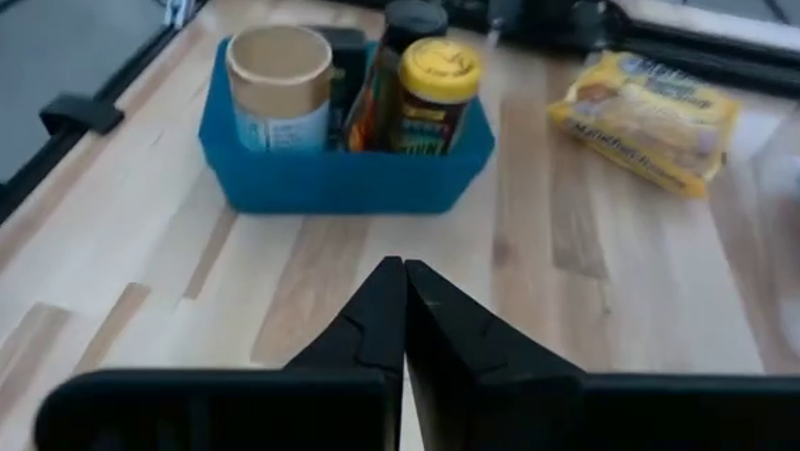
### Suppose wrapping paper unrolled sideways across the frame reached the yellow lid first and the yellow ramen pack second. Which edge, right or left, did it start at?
left

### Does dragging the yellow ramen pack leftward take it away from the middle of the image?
no

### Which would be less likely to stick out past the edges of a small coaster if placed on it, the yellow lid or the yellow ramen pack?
the yellow lid

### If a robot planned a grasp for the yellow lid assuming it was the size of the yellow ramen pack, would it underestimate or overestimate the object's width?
overestimate

